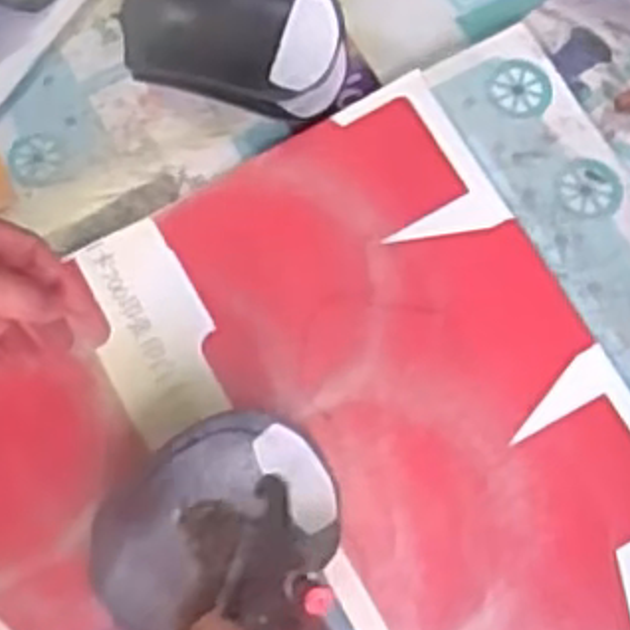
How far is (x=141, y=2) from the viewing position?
763 mm

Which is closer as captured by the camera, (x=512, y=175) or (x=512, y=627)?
(x=512, y=627)

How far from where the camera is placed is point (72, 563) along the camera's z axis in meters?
0.667

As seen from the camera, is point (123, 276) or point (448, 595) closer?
point (448, 595)

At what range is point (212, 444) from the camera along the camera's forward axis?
0.649m

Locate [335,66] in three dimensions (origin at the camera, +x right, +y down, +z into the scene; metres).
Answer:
(0.013, -0.163, 0.768)

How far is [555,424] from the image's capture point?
695 millimetres

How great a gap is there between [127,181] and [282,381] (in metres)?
0.171

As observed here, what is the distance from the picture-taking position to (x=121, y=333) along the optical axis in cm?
72.5

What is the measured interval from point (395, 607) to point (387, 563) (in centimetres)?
2.4

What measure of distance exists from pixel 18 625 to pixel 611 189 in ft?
1.457

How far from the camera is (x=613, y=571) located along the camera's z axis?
0.672 meters

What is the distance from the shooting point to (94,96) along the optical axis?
30.94 inches

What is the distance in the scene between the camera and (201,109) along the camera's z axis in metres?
0.772

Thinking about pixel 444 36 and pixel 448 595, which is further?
pixel 444 36

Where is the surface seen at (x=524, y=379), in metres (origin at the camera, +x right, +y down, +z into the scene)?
(0.124, 0.038, 0.705)

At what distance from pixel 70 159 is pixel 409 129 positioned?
8.79 inches

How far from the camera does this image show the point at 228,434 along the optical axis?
2.152 feet

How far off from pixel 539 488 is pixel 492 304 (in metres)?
0.114

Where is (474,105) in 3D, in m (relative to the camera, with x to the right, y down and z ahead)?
(0.103, -0.136, 0.768)
